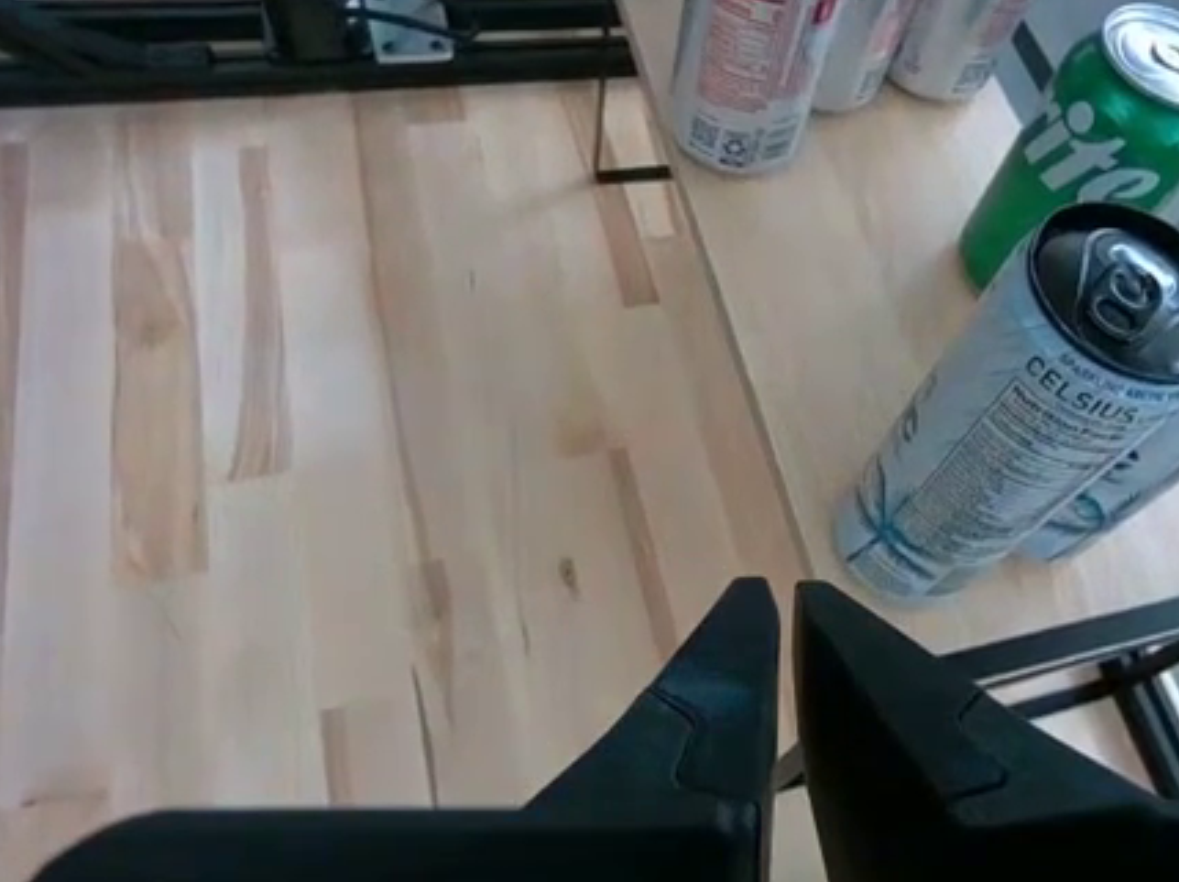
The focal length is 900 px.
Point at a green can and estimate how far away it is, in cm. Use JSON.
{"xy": [1122, 136], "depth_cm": 31.7}
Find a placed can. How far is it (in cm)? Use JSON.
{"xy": [757, 31], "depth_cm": 37.5}
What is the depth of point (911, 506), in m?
0.29
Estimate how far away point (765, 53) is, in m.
0.38
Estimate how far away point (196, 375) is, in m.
0.48
